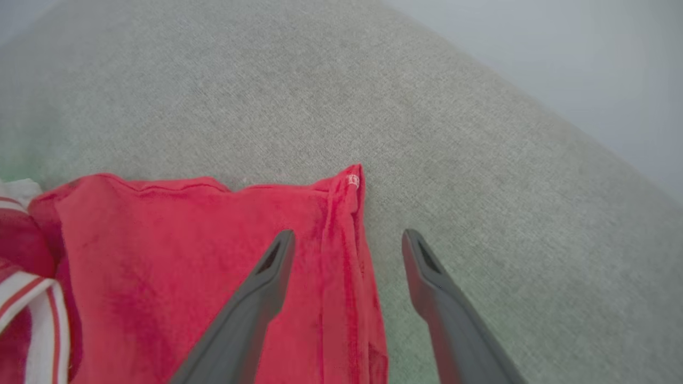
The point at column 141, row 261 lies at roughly six inches from the camera.
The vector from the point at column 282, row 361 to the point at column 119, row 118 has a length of nine inches.
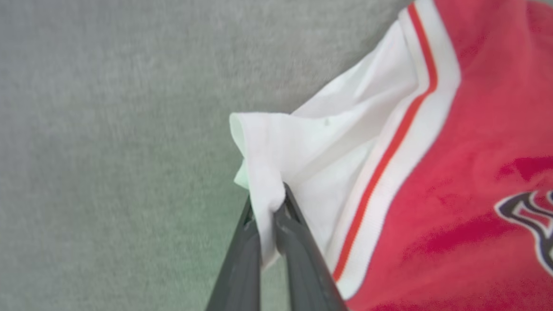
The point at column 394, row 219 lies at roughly five inches from the camera.
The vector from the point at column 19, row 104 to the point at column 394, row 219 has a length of eight inches.
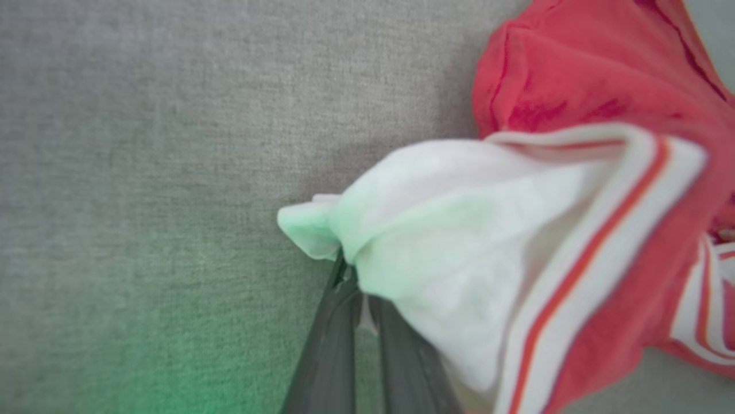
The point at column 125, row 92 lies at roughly three inches from the camera.
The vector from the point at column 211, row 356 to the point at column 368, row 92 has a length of four inches.
